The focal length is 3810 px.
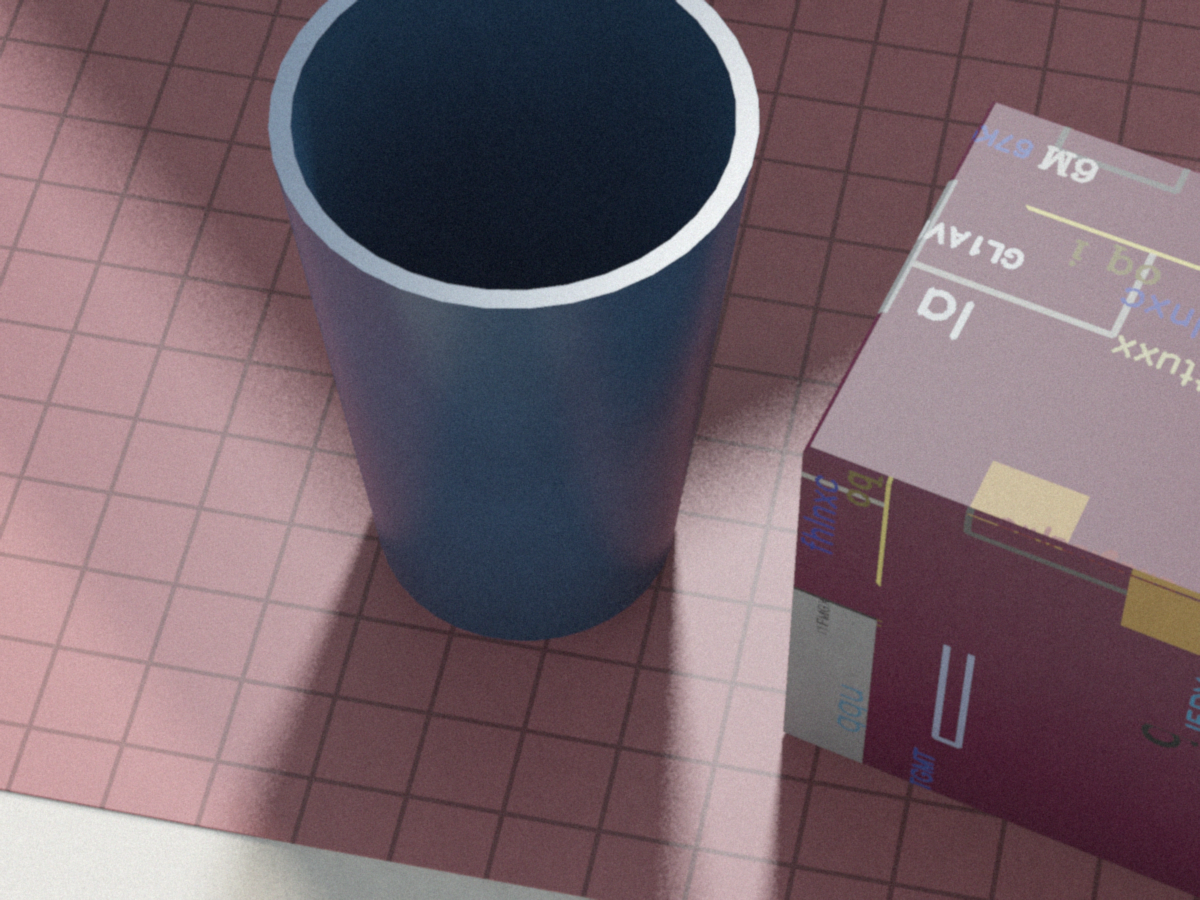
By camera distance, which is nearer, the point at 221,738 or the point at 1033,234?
the point at 1033,234

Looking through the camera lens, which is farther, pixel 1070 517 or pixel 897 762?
pixel 897 762

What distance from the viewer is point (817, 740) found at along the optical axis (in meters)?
0.578

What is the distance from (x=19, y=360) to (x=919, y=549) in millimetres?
172

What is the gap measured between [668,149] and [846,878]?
0.112 metres

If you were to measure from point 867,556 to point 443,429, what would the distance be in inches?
2.46

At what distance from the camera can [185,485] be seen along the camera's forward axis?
0.609 metres

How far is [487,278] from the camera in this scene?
59.3 cm

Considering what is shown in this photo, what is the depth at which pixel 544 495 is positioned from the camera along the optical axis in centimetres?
55.1

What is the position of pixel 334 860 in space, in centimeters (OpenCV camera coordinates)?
(-4.0, 6.1, 57.0)

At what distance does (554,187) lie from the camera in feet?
1.896

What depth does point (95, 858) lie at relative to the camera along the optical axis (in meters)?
0.570

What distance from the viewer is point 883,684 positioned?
0.558m

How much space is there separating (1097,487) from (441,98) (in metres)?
0.116

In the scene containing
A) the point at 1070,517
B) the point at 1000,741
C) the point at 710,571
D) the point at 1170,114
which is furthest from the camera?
the point at 1170,114

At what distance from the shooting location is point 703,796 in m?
0.575

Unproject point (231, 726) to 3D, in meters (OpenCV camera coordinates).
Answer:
(-0.056, 0.042, 0.583)
